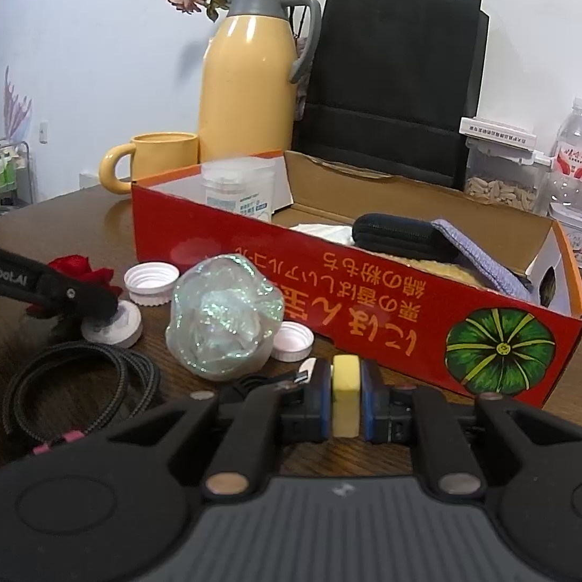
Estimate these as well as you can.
Before I do anything, I need to know how wide the crumpled iridescent plastic ball at (224, 316) is. Tell me briefly.
Close to 55 millimeters.
In terms of depth, which comes first from the camera: the small pale yellow block at (346, 395) or the crumpled iridescent plastic ball at (224, 316)? Tell me briefly.
Pretty sure it's the small pale yellow block.
Tell me the distance from the viewpoint to the red cardboard box at (343, 273). Tell me briefly.
Its depth is about 217 millimeters.
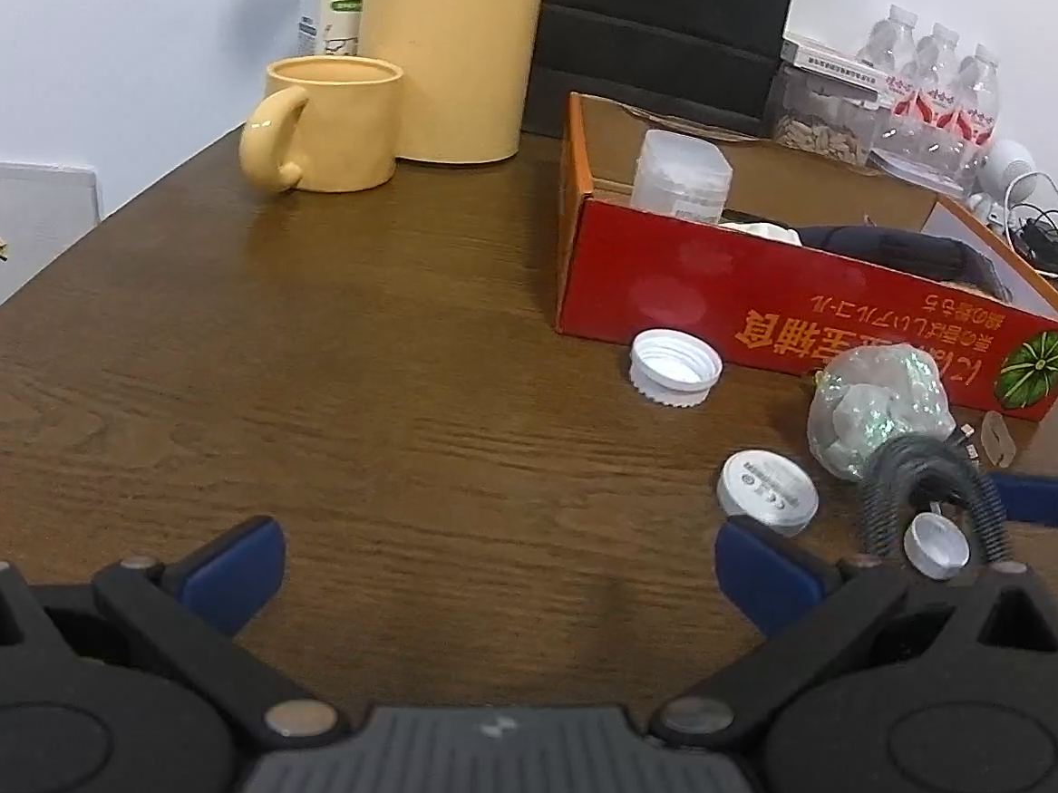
Before I do anything, I need to know how wide the white ribbed cap at (676, 365) is. Tell me briefly.
Close to 40 millimeters.
In terms of depth, which comes first from the camera: the round white disc at (769, 495) or the white ribbed cap at (676, 365)? Tell me briefly.
Pretty sure it's the round white disc.
Tell me the distance from the viewpoint to the yellow mug at (325, 125). Tell me briefly.
Its depth is about 400 millimeters.
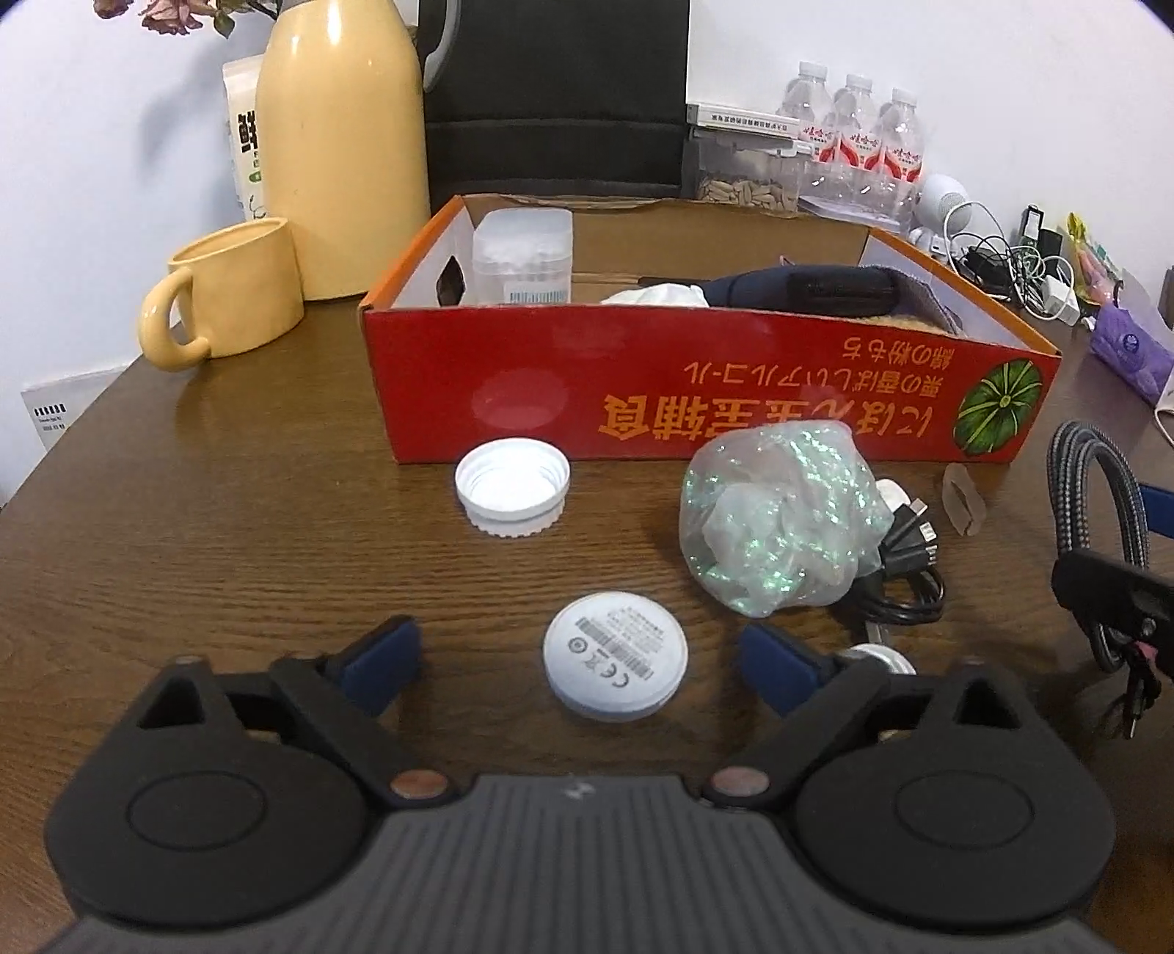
Before I do anything, I need to know how wide the white screw cap at (512, 489) is. Tell me briefly.
Close to 40 millimeters.
In terms of depth, which comes first from the camera: the white screw cap at (512, 489) or the crumpled iridescent bag at (778, 522)? Tell me briefly.
Pretty sure it's the crumpled iridescent bag.
Tell me the distance from the viewpoint to the desk at (221, 529). Tell me briefly.
Its depth is about 191 millimeters.
